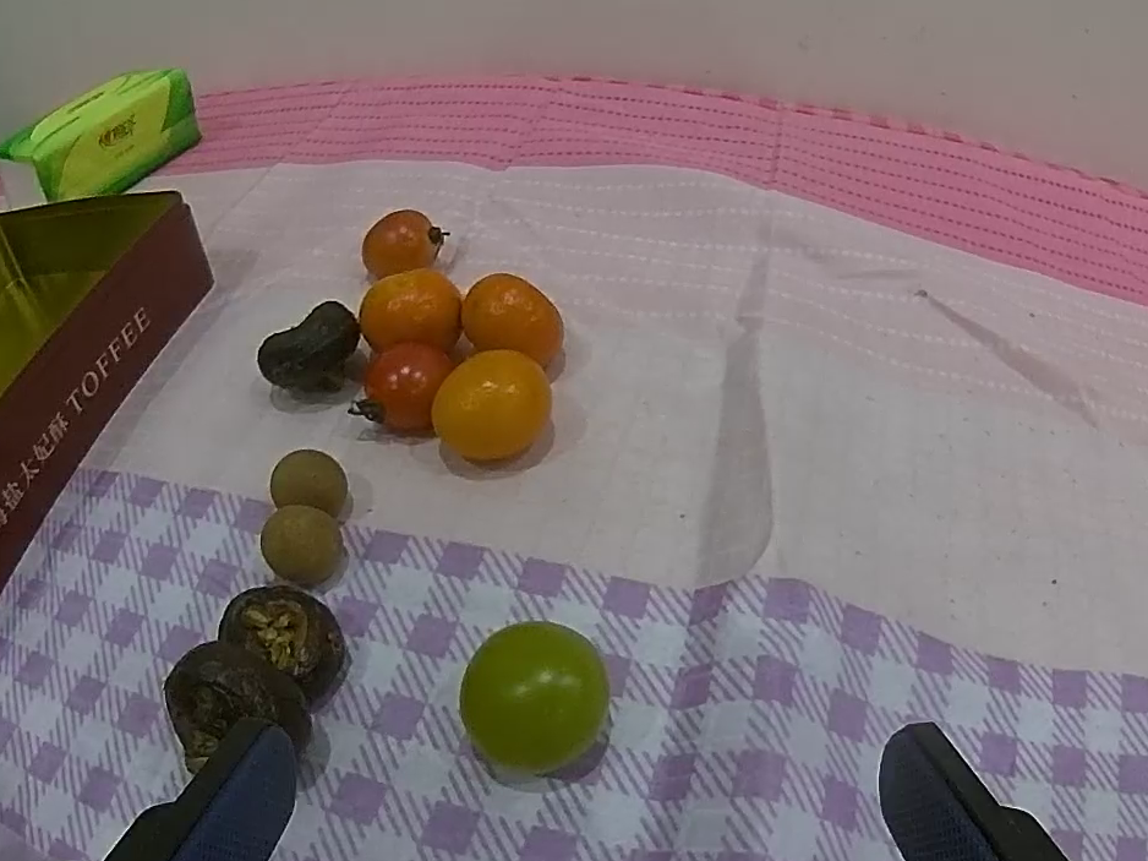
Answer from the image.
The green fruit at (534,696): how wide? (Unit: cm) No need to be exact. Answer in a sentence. To fit around the green fruit at (534,696), the fingers should spread 4cm.
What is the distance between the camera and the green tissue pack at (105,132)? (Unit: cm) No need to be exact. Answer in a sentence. From where the picture was taken, the green tissue pack at (105,132) is about 39cm away.
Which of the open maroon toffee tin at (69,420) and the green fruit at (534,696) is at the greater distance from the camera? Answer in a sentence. As for the open maroon toffee tin at (69,420) and the green fruit at (534,696), the farther away is the open maroon toffee tin.
